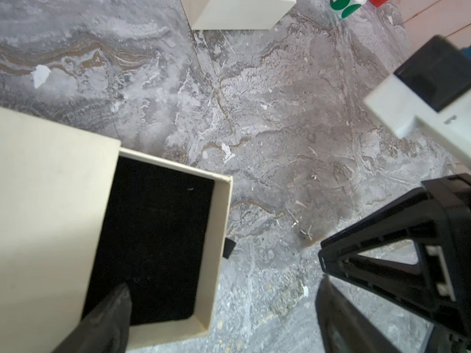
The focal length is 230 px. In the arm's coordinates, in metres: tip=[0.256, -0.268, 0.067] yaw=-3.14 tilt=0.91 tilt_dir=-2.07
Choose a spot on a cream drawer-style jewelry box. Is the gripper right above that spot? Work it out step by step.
Cream drawer-style jewelry box: at (2, 198)
Going straight down, the gripper lands at: (179, 274)
Gap right in the picture: about -0.077 m
Gap up in the picture: about 0.031 m
Picture right, in the arm's axes = (cos(yaw), sin(yaw)) = (cos(-3.14), sin(-3.14)) = (-1.000, -0.002)
Picture up, in the arm's axes = (-sin(yaw), cos(yaw)) = (0.002, -1.000)
Move = gap right * picture right + gap up * picture up = -0.077 * (-1.000, -0.002) + 0.031 * (0.002, -1.000) = (0.077, -0.031) m
Target = tip + move = (0.256, -0.268) + (0.077, -0.031) = (0.333, -0.299) m
Length of the move = sqrt(0.077^2 + (-0.031)^2) = 0.083 m
Lined up (within 0.02 m)? 0.083 >= 0.02, so no
